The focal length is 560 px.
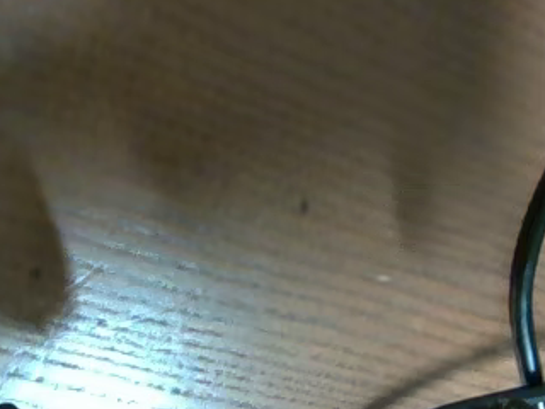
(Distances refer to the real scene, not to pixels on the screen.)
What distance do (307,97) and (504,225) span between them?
0.195ft

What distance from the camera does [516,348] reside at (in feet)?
0.473

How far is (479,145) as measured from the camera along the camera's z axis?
0.418 feet

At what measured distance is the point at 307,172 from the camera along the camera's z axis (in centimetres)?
11.8

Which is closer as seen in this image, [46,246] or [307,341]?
[46,246]

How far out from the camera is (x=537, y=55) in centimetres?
12.6

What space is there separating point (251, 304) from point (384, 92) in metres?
0.053

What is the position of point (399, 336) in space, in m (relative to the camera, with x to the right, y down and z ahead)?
(0.031, 0.032, 0.134)

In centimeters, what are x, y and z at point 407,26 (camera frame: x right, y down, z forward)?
(2.8, -3.6, 11.7)

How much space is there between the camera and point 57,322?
11.0 centimetres

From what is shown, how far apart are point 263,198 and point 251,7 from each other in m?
0.037

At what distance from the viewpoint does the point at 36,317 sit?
0.358ft

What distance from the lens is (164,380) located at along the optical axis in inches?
4.71

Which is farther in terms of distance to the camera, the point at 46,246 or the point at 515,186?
the point at 515,186

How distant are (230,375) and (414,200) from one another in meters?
0.058

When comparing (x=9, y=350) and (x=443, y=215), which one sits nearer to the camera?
(x=9, y=350)

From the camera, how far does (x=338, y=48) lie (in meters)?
0.114

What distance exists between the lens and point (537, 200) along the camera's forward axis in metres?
0.135

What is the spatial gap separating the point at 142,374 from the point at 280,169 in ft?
0.175

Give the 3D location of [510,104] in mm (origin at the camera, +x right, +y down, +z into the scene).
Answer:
(53, -22, 127)
